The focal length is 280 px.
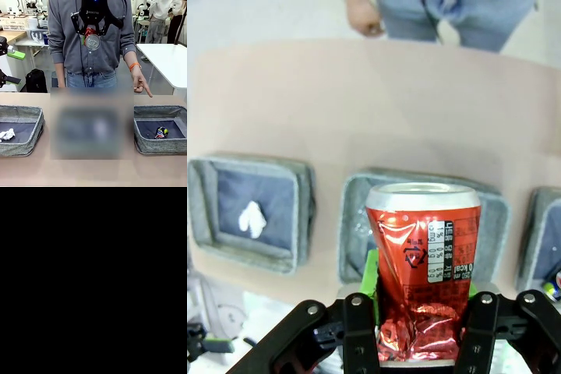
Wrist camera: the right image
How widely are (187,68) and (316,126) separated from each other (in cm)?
174.3

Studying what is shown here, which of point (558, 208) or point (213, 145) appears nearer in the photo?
point (558, 208)

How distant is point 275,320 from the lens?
752 millimetres

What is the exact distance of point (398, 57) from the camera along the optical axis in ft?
1.664

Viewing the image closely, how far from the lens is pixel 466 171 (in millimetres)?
513

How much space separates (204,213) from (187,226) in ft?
0.177

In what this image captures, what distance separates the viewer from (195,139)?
62.7 cm

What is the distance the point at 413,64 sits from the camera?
504 millimetres

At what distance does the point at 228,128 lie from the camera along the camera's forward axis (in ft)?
1.975

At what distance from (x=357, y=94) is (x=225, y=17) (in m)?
1.644

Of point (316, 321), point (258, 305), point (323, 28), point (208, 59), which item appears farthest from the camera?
point (323, 28)

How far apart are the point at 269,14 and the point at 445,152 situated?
60.16 inches

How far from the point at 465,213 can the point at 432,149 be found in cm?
43.2

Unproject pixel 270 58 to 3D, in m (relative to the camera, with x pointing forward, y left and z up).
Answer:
(0.558, 0.231, 0.283)

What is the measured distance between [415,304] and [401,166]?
0.442m

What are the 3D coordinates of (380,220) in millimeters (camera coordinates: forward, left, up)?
(108, -2, -13)

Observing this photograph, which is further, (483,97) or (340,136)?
(340,136)

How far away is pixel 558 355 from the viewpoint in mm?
65

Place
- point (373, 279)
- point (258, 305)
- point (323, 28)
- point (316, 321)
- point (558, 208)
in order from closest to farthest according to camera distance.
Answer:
point (316, 321) → point (373, 279) → point (558, 208) → point (258, 305) → point (323, 28)

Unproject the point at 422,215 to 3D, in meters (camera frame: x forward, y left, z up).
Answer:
(0.102, -0.018, -0.010)

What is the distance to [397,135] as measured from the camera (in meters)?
0.530

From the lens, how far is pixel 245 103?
0.584 m

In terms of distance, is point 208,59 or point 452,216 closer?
point 452,216
